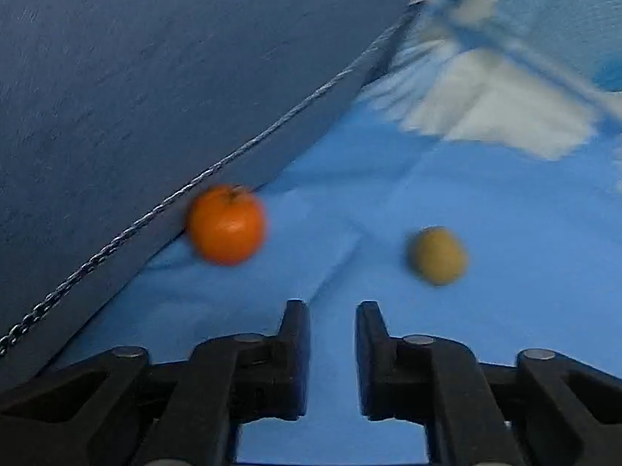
Where would you grab the small olive-green fruit at 436,254, its left or right side, to pull it in toward the middle of the image?
Left.
If you kept only the pixel columns with index above width / 2, would the small olive-green fruit at 436,254 still be visible?
Yes.
